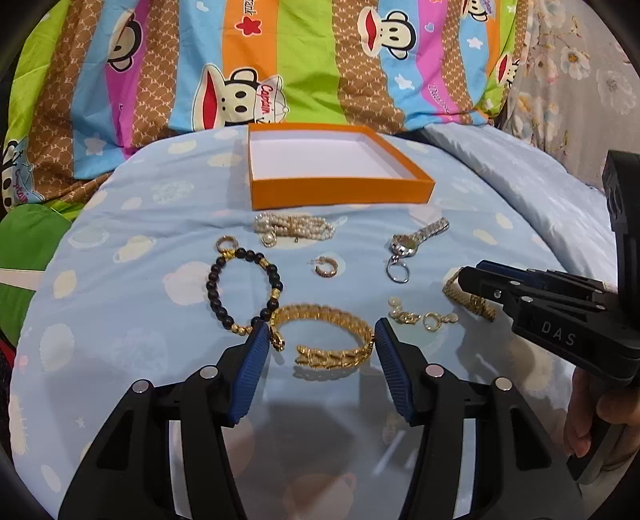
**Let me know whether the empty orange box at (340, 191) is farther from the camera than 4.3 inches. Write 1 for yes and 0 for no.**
1

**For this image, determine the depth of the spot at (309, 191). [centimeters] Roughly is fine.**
23 centimeters.

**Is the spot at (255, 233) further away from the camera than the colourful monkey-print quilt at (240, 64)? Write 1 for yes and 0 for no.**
0

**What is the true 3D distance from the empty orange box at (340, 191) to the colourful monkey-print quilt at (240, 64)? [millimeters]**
446 millimeters.

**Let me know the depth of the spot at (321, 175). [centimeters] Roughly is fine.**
29 centimeters.

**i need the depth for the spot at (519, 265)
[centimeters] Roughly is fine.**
22 centimeters.

